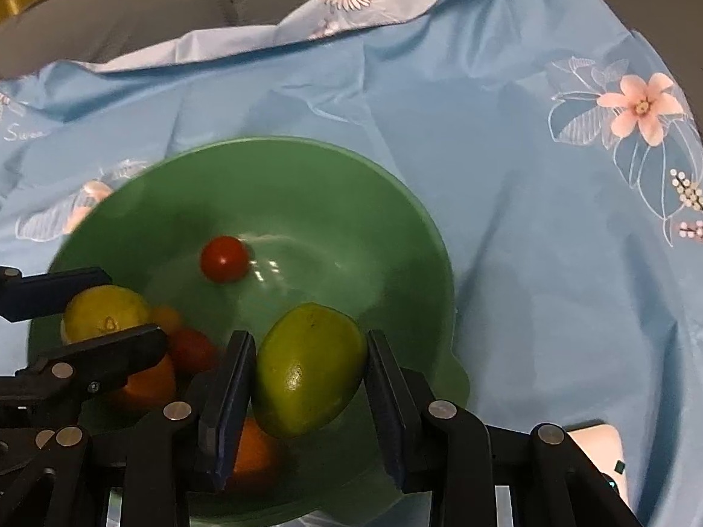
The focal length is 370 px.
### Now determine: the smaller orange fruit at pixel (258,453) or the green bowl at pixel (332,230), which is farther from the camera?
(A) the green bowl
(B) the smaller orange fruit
(A) the green bowl

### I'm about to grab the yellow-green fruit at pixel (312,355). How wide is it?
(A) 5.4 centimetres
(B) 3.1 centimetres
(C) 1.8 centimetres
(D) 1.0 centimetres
(B) 3.1 centimetres

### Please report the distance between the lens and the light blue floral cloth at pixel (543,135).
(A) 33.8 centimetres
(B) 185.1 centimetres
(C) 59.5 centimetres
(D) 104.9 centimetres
(A) 33.8 centimetres

